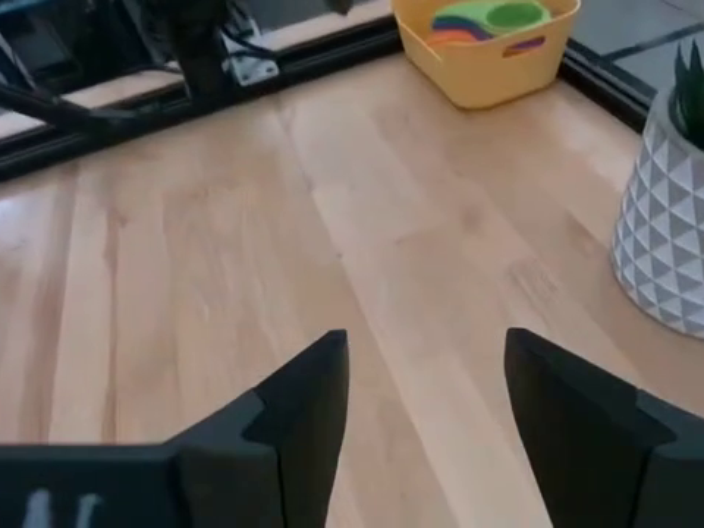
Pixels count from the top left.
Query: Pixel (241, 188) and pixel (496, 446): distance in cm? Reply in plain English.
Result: A string stretched from pixel (241, 188) to pixel (496, 446) would measure 33.7 centimeters.
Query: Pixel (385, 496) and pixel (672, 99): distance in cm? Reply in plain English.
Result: A string stretched from pixel (385, 496) to pixel (672, 99) would measure 27.3 centimeters.
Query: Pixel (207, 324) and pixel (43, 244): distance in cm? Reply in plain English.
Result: A string stretched from pixel (207, 324) to pixel (43, 244) would measure 22.9 centimeters.
